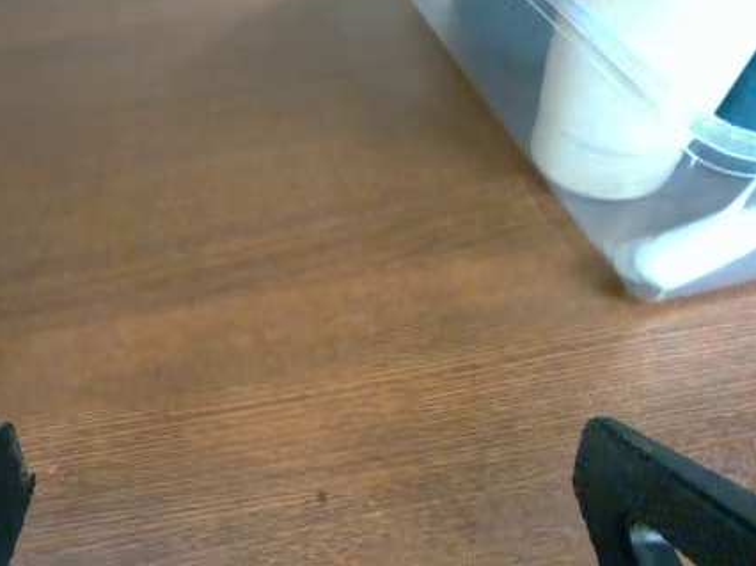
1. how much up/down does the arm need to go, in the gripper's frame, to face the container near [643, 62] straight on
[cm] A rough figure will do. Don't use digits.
Up: four centimetres.
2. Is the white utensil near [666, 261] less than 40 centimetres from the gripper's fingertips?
Yes.
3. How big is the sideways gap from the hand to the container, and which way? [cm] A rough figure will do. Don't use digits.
Right: twelve centimetres.
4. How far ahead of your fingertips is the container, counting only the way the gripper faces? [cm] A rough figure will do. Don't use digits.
Fourteen centimetres.
